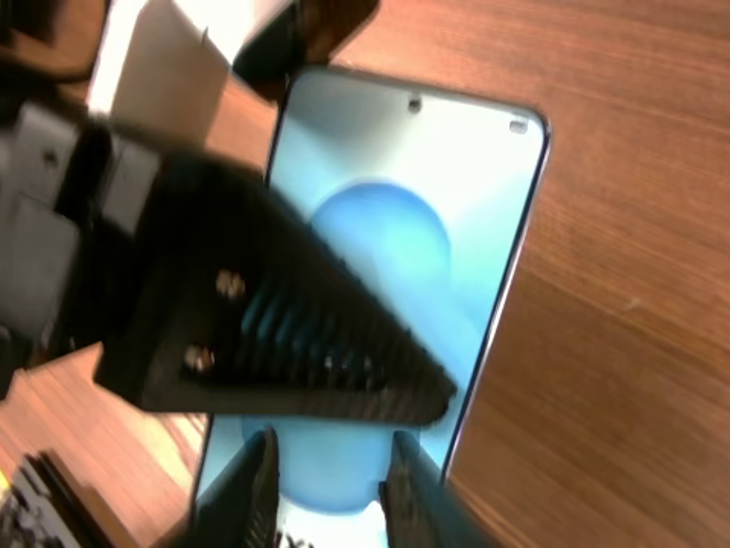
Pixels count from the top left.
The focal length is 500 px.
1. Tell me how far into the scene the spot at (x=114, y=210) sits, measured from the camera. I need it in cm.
9.2 centimetres
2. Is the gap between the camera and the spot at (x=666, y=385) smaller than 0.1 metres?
nope
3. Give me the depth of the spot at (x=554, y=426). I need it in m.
0.271 metres
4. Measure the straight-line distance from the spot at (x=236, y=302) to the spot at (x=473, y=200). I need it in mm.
60 millimetres
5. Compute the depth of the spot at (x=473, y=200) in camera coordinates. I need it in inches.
4.6 inches
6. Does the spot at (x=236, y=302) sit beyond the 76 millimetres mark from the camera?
yep
